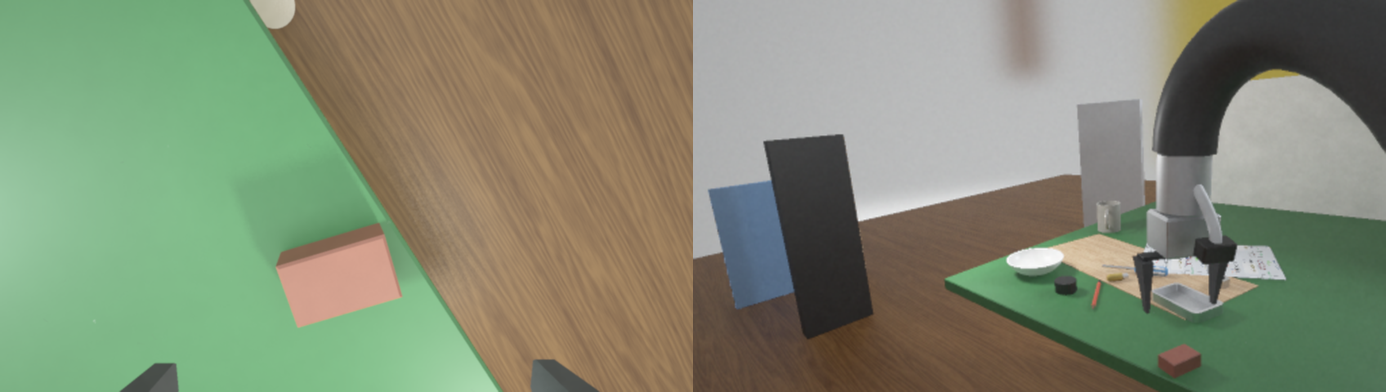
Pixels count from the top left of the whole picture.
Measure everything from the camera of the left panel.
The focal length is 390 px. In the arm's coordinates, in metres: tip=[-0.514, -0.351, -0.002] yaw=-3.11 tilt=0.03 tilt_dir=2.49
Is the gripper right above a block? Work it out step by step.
Block: pixel (338, 275)
Going straight down, the gripper lands at: (345, 266)
Error right in the picture ≈ -0.003 m
Error up in the picture ≈ -0.005 m
Picture right, in the arm's axes = (cos(yaw), sin(yaw)) = (cos(-3.11), sin(-3.11)) = (-1.000, -0.032)
Picture up, in the arm's axes = (-sin(yaw), cos(yaw)) = (0.032, -1.000)
Move = error right × picture right + error up × picture up = -0.003 × (-1.000, -0.032) + (-0.005) × (0.032, -1.000) = (0.003, 0.005) m
New position = tip + move = (-0.514, -0.351) + (0.003, 0.005) = (-0.511, -0.346) m
Distance to move = √(0.003² + 0.005²) = 0.006 m
Lined up (within 0.02 m)? 0.006 < 0.02, so yes
